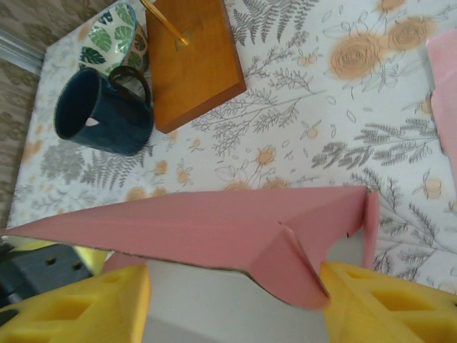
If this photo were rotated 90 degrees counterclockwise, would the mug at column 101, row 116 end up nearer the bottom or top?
Bottom
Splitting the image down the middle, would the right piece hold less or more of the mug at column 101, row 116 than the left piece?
Less
